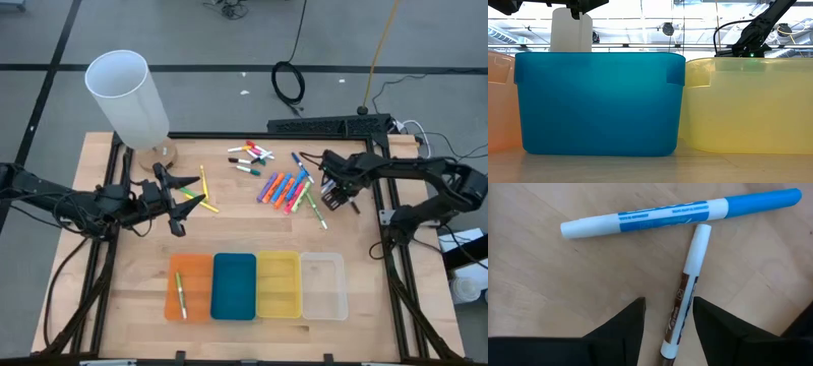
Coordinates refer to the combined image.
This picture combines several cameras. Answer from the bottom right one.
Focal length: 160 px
Q: Report the brown-and-white marker at (684, 292)'s offset above or below the gripper's aim line in the end effector's frame. Roughly is fine. Reply in plain English.
A: Target offset 1 centimeter up.
Q: Report the blue marker at (681, 211)'s offset above or below the gripper's aim line in the end effector's frame. Roughly is fine. Reply in plain English.
A: Target offset 6 centimeters up.
Q: Give me the depth of the brown-and-white marker at (684, 292). Roughly is fine. Reply in plain English.
A: Depth: 10 centimeters.
Q: By how much, and which way, is the brown-and-white marker at (684, 292) off to the side of the gripper? Roughly is fine. Reply in plain English.
A: Maybe 1 centimeter to the right.
